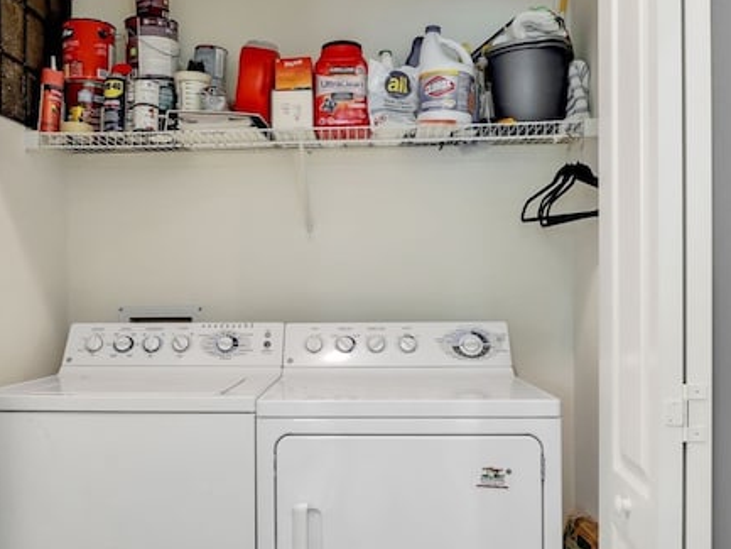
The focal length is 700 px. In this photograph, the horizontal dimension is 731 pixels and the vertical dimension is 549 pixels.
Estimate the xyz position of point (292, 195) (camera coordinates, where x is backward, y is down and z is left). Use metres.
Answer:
(-2.44, -0.28, 0.26)

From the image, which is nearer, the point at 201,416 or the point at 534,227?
the point at 201,416

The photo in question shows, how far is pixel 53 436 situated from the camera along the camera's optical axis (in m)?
1.61

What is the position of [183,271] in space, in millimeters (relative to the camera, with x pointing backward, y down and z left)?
(-2436, -11, 648)

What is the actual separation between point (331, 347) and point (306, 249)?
41cm

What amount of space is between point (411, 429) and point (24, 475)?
0.94m

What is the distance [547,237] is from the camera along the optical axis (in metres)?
2.43

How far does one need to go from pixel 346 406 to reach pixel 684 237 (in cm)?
85

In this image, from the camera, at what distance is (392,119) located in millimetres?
2174

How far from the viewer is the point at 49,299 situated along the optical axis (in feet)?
7.46

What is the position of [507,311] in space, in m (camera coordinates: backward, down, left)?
(-2.42, 0.13, -0.48)

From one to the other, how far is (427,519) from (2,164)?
1.56 meters

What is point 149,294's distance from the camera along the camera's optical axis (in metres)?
2.43

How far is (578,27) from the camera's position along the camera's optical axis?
7.72 feet

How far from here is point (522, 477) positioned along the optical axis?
160 cm

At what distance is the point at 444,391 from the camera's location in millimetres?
1810

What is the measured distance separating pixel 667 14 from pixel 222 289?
1712 mm

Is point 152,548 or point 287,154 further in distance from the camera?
point 287,154

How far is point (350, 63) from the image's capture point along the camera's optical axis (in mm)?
2175

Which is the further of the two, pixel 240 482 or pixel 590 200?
pixel 590 200

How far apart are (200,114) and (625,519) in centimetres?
161
